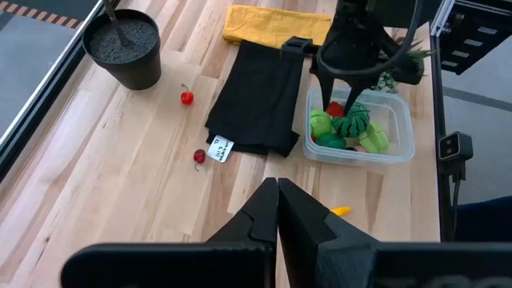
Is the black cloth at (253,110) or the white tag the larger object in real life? The black cloth.
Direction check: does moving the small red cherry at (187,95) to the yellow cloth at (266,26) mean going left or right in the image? Right.
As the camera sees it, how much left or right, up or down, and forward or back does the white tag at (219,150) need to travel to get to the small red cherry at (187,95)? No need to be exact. Left: 0.06 m, up: 0.10 m, forward: 0.02 m.
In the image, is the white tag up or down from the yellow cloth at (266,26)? Down.
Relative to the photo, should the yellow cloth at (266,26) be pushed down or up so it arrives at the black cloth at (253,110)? Down.
